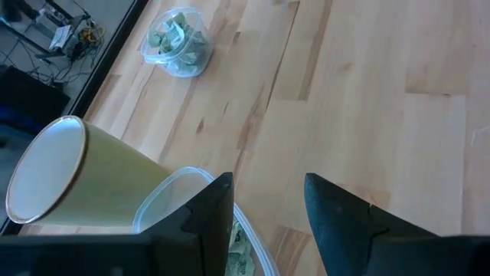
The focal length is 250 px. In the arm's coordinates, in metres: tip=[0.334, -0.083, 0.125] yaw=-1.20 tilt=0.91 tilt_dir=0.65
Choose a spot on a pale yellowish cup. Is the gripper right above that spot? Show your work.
Pale yellowish cup: pixel (65, 184)
Spot straight below the gripper: (309, 230)
Offset right in the image ≈ -0.162 m
Offset up in the image ≈ 0.024 m
Image right, in the arm's axes = (cos(yaw), sin(yaw)) = (cos(-1.20), sin(-1.20)) = (0.362, -0.932)
Image up, in the arm's axes = (-sin(yaw), cos(yaw)) = (0.932, 0.362)
Move = offset right × image right + offset up × image up = -0.162 × (0.362, -0.932) + 0.024 × (0.932, 0.362) = (-0.036, 0.160) m
New position = tip + move = (0.334, -0.083) + (-0.036, 0.160) = (0.298, 0.077) m
Distance to move = √((-0.036)² + 0.160²) = 0.164 m
Lined up (within 0.02 m)? 0.164 ≥ 0.02, so no
